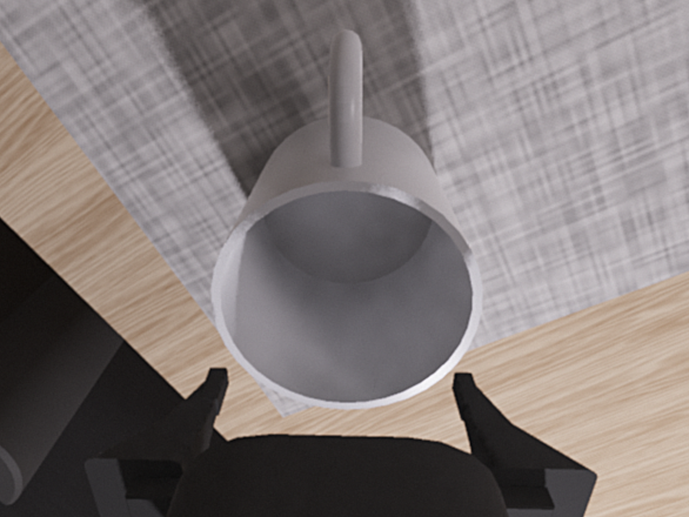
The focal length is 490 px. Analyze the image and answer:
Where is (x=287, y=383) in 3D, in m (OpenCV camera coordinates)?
(-0.021, 0.046, 0.179)

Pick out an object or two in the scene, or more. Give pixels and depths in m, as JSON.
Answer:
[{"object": "mug", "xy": [347, 262], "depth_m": 0.248}]

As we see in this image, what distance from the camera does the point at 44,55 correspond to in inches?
8.18

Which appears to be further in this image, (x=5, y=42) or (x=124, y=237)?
(x=124, y=237)

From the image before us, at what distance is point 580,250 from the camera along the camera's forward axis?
0.812 feet

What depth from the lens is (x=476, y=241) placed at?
0.25 m

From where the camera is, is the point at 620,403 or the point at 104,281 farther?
the point at 620,403

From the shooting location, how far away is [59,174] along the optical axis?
233 mm

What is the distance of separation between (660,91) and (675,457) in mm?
234

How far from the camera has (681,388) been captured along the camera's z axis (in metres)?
0.29

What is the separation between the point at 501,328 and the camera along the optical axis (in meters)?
0.27

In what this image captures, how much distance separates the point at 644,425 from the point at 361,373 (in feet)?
0.71

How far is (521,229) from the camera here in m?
0.24

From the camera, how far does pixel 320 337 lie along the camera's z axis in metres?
0.21

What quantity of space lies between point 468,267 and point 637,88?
0.13 meters

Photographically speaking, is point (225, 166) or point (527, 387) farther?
point (527, 387)

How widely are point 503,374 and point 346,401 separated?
5.54 inches

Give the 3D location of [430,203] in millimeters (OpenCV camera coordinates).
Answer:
(25, -16, 145)
